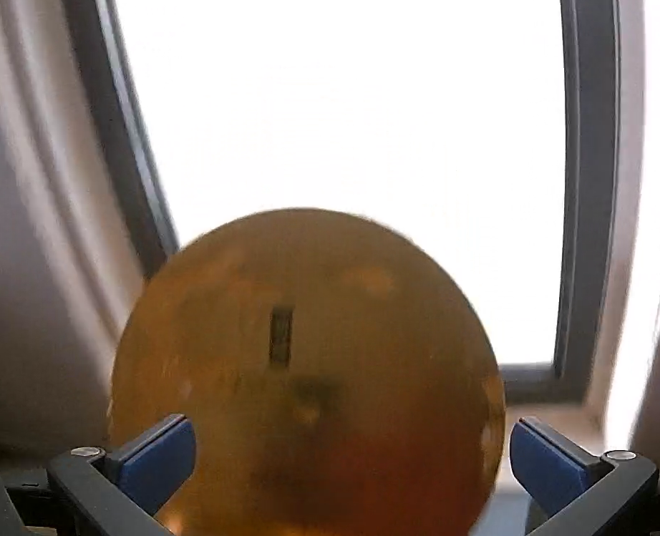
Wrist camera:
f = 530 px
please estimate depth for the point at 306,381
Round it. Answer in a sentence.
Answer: The distance between the camera and the point at 306,381 comes out to 43 centimeters.
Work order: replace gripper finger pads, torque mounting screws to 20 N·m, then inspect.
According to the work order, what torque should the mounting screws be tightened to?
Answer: The mounting screws should be tightened to 20 N·m.
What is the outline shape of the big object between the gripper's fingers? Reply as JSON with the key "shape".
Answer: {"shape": "round"}
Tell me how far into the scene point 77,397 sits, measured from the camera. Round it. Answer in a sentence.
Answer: Seen from the camera, point 77,397 lies at a depth of 59 centimeters.
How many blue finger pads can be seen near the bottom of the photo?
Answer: There are two blue finger pads.
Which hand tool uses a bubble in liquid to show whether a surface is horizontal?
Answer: A spirit level
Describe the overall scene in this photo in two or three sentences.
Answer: A round, brownish-gold object with a shiny surface is held up in front of a bright window with a dark frame. A gripper's two blue-padded fingers reach in from the lower left and lower right. A pale curtain hangs on the left side.
